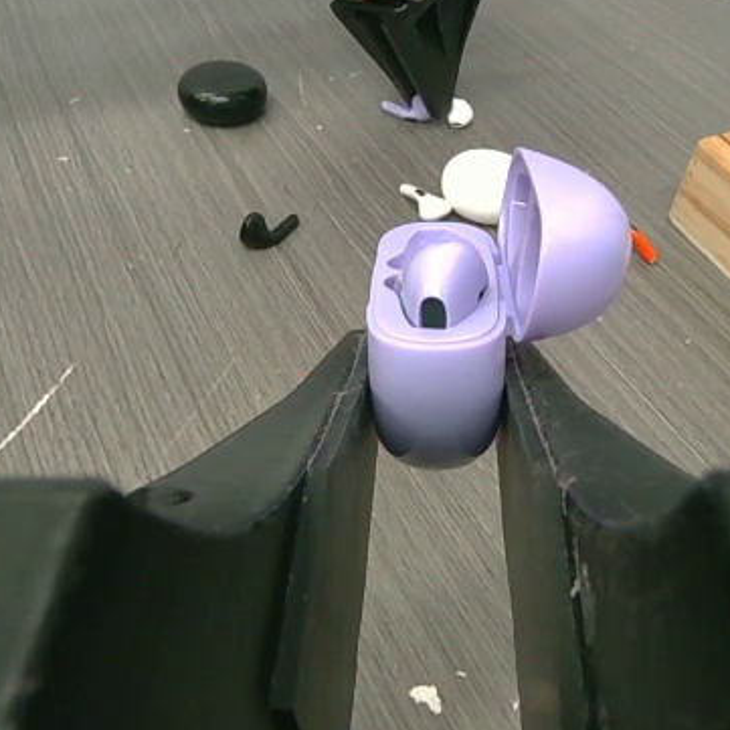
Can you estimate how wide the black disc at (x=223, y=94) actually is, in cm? 4.7 centimetres
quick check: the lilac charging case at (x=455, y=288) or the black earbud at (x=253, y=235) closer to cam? the lilac charging case
